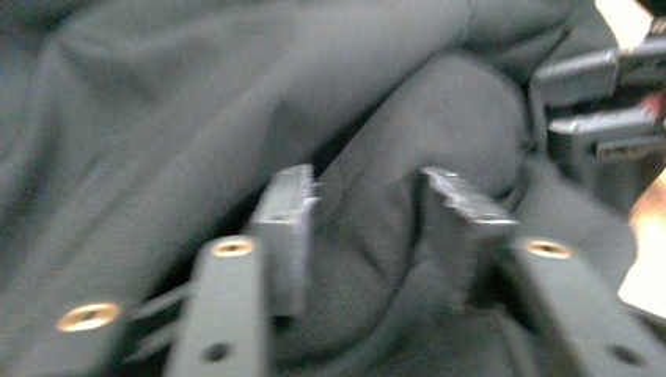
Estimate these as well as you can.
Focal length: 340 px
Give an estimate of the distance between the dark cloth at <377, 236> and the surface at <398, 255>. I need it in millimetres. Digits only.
8
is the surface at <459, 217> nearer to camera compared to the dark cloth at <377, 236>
yes
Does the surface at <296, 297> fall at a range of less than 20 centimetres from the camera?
yes
